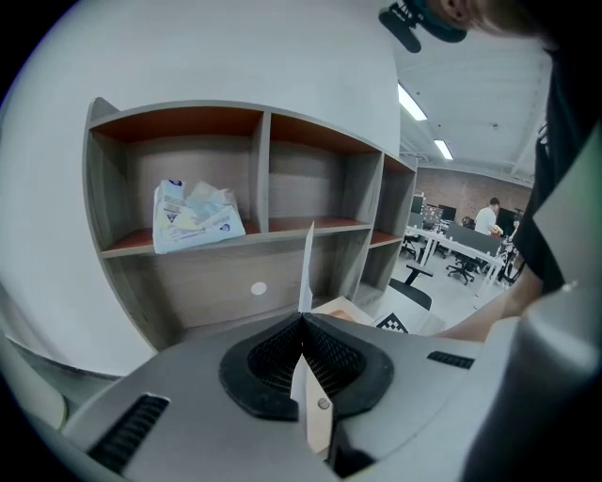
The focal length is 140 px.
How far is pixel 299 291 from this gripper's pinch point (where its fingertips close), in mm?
436

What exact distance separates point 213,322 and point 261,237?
0.384 metres

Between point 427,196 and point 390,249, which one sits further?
point 427,196

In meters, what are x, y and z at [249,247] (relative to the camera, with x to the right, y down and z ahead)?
(-0.135, 0.008, 0.375)

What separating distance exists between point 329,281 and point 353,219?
0.288m

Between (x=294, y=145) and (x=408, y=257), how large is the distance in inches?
136.72

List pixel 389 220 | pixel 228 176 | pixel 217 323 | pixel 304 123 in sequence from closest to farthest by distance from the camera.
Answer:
pixel 304 123 → pixel 228 176 → pixel 217 323 → pixel 389 220

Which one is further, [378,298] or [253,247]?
[378,298]

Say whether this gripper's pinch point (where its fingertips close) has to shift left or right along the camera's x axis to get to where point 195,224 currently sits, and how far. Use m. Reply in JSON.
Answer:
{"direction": "left", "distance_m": 0.154}

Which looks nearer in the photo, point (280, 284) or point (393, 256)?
point (280, 284)

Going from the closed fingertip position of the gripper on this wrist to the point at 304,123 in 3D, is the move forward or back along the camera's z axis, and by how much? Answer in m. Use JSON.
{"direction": "forward", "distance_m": 0.103}

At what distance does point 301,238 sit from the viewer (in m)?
0.441

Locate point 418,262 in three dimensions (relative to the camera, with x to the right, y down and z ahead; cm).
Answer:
(252.1, 38.4, 249.7)

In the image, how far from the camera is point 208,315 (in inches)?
15.08

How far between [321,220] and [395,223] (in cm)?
38.3

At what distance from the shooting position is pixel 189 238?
0.532ft

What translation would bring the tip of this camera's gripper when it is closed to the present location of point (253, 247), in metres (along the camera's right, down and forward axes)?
(-0.134, -0.045, 0.270)

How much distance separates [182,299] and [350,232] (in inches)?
22.03

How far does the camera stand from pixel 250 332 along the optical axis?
0.070m

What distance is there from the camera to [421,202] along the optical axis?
185.4 cm

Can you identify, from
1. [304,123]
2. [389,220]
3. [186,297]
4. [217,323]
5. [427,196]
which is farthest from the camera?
[427,196]

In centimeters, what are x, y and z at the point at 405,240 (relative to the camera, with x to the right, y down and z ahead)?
(240.8, -8.1, 277.9)

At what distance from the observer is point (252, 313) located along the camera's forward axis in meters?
0.460

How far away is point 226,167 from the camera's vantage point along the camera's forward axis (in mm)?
284

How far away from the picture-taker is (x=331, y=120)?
0.339 m

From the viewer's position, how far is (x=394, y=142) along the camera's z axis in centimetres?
48.9

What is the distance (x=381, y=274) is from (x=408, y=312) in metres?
0.212
